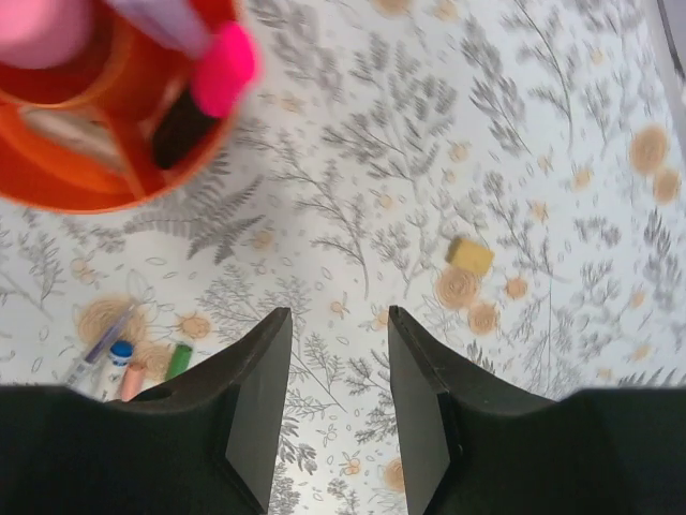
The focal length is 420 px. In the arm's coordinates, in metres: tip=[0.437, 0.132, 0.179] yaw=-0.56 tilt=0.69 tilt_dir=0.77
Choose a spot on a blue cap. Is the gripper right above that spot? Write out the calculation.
Blue cap: pixel (122, 349)
Going straight down, the gripper lands at: (297, 242)
Error right in the picture ~ -0.125 m
Error up in the picture ~ -0.070 m
Picture right, in the arm's axes = (cos(yaw), sin(yaw)) = (cos(-0.56), sin(-0.56)) = (0.847, -0.531)
Picture up, in the arm's axes = (-sin(yaw), cos(yaw)) = (0.531, 0.847)
Move = error right * picture right + error up * picture up = -0.125 * (0.847, -0.531) + (-0.070) * (0.531, 0.847) = (-0.143, 0.007) m
Target = tip + move = (0.437, 0.132) + (-0.143, 0.007) = (0.294, 0.139) m
Distance to move = sqrt((-0.143)**2 + 0.007**2) = 0.143 m
Lined up (within 0.02 m)? 0.143 >= 0.02, so no
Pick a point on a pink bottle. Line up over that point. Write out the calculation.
Pink bottle: pixel (44, 32)
Going straight down, the gripper lands at: (297, 242)
Error right in the picture ~ -0.090 m
Error up in the picture ~ 0.092 m
Picture right, in the arm's axes = (cos(yaw), sin(yaw)) = (cos(-0.56), sin(-0.56)) = (0.847, -0.531)
Picture up, in the arm's axes = (-sin(yaw), cos(yaw)) = (0.531, 0.847)
Move = error right * picture right + error up * picture up = -0.090 * (0.847, -0.531) + 0.092 * (0.531, 0.847) = (-0.027, 0.126) m
Target = tip + move = (0.437, 0.132) + (-0.027, 0.126) = (0.410, 0.258) m
Distance to move = sqrt((-0.027)**2 + 0.126**2) = 0.129 m
Already lined up (within 0.02 m)? 0.129 >= 0.02, so no
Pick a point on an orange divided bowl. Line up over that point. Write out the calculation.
Orange divided bowl: pixel (124, 79)
Going straight down, the gripper lands at: (297, 242)
Error right in the picture ~ -0.080 m
Error up in the picture ~ 0.089 m
Picture right, in the arm's axes = (cos(yaw), sin(yaw)) = (cos(-0.56), sin(-0.56)) = (0.847, -0.531)
Picture up, in the arm's axes = (-sin(yaw), cos(yaw)) = (0.531, 0.847)
Move = error right * picture right + error up * picture up = -0.080 * (0.847, -0.531) + 0.089 * (0.531, 0.847) = (-0.021, 0.118) m
Target = tip + move = (0.437, 0.132) + (-0.021, 0.118) = (0.416, 0.250) m
Distance to move = sqrt((-0.021)**2 + 0.118**2) = 0.120 m
Already lined up (within 0.02 m)? 0.120 >= 0.02, so no
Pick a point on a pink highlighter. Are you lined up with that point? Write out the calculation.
Pink highlighter: pixel (225, 70)
Going straight down, the gripper lands at: (297, 242)
Error right in the picture ~ -0.037 m
Error up in the picture ~ 0.090 m
Picture right, in the arm's axes = (cos(yaw), sin(yaw)) = (cos(-0.56), sin(-0.56)) = (0.847, -0.531)
Picture up, in the arm's axes = (-sin(yaw), cos(yaw)) = (0.531, 0.847)
Move = error right * picture right + error up * picture up = -0.037 * (0.847, -0.531) + 0.090 * (0.531, 0.847) = (0.016, 0.096) m
Target = tip + move = (0.437, 0.132) + (0.016, 0.096) = (0.453, 0.228) m
Distance to move = sqrt(0.016**2 + 0.096**2) = 0.097 m
Lined up (within 0.02 m)? 0.097 >= 0.02, so no
